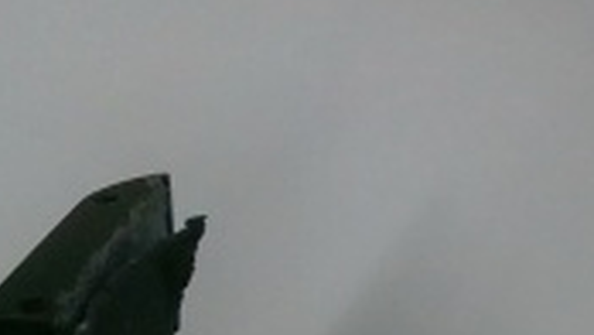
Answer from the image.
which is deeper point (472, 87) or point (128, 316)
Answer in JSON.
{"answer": "point (472, 87)"}
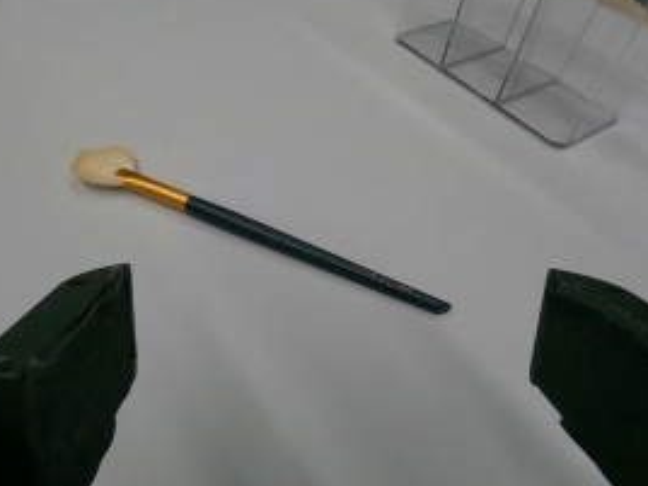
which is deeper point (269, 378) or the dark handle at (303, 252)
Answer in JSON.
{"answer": "dark handle at (303, 252)"}
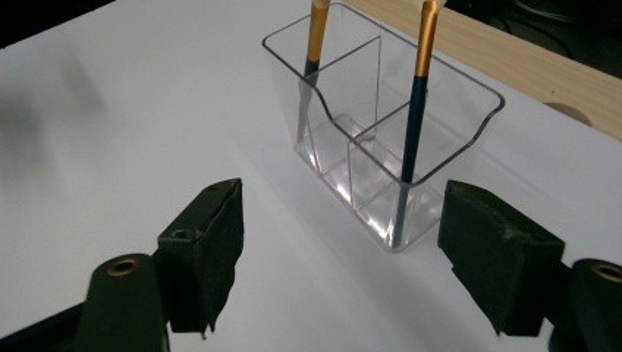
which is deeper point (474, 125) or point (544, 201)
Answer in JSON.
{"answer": "point (544, 201)"}
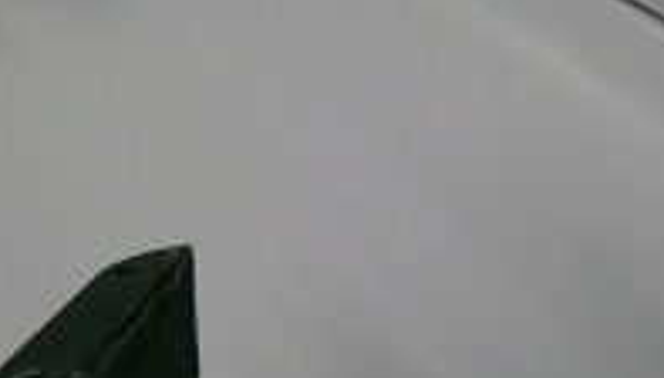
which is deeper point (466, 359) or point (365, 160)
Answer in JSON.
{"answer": "point (365, 160)"}
